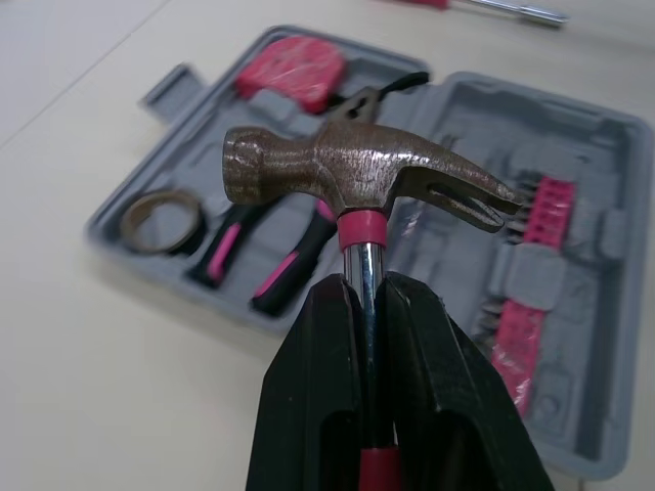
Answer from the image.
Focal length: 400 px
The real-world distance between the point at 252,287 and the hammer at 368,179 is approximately 0.10 m.
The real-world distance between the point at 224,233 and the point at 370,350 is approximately 0.12 m.
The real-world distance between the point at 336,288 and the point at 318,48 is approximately 0.22 m.
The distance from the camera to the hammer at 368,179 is 0.11 m.
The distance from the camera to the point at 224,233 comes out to 0.19 m.
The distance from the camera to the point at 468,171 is 0.10 m.
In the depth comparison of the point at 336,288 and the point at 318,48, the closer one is the point at 336,288.
